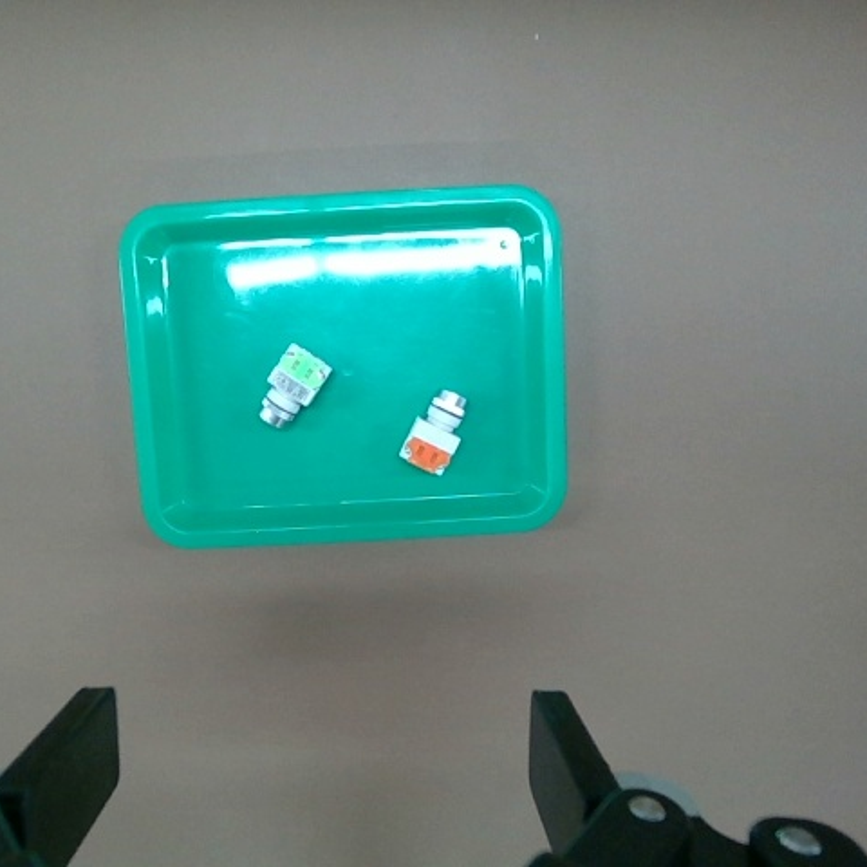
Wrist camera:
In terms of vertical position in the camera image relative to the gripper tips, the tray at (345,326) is further up.
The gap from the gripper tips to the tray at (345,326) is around 0.421 meters.
